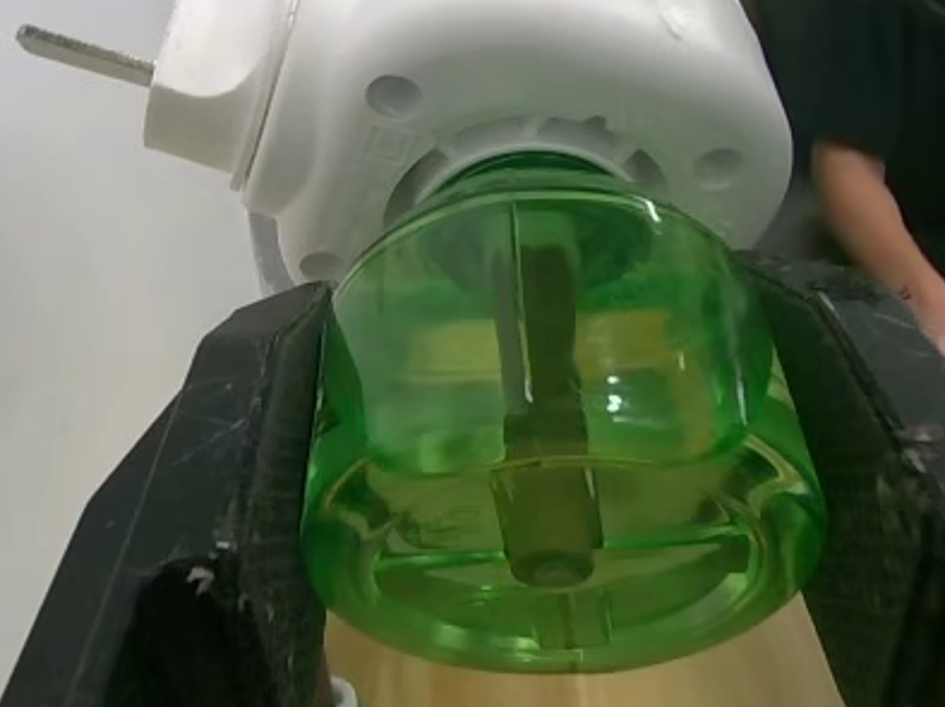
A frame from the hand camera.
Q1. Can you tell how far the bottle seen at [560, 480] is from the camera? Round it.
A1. 8 cm

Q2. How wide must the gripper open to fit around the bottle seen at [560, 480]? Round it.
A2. 4 cm

